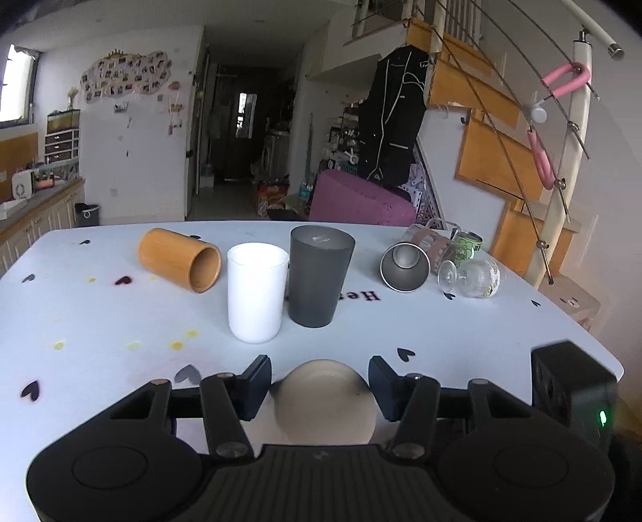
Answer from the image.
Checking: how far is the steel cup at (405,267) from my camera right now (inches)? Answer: 18.0 in
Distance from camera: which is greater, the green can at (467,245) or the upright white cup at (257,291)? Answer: the green can
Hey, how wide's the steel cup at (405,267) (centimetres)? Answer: 7.9 cm
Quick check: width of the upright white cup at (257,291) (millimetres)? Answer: 56 mm
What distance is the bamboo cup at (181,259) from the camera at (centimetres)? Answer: 33.9 cm
